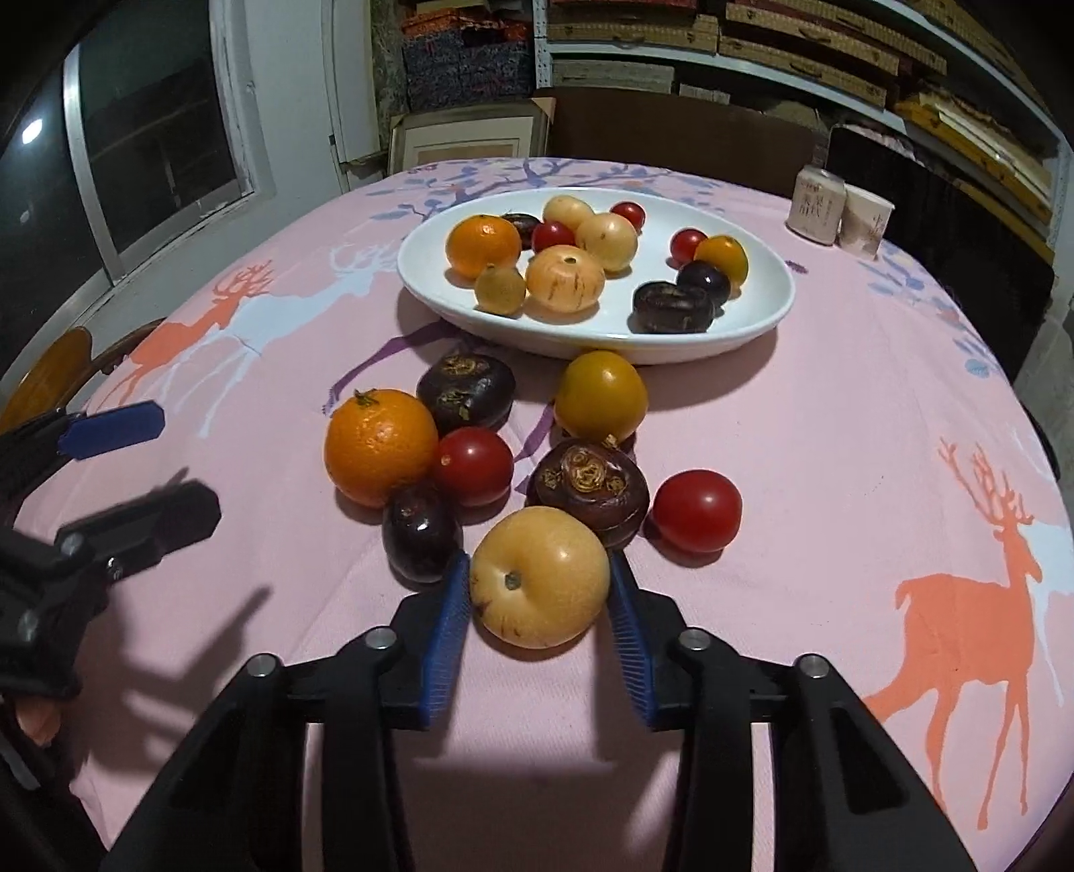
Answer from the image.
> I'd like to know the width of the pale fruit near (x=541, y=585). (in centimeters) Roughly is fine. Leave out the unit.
4
